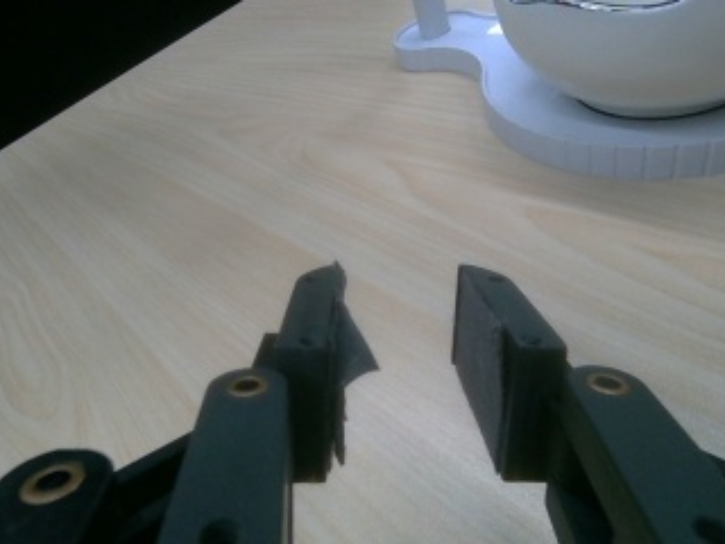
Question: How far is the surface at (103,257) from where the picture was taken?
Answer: 28.7 centimeters

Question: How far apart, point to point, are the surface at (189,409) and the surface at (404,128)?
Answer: 18.8 centimeters

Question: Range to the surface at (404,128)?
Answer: 28.2 centimeters

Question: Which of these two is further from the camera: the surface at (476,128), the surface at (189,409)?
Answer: the surface at (476,128)

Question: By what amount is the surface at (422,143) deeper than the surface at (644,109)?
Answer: 7.5 centimeters

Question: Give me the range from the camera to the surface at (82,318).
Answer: 25.1 centimeters

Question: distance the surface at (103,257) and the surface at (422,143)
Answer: 19.6 centimeters

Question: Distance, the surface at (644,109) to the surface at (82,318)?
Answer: 27.4 centimeters

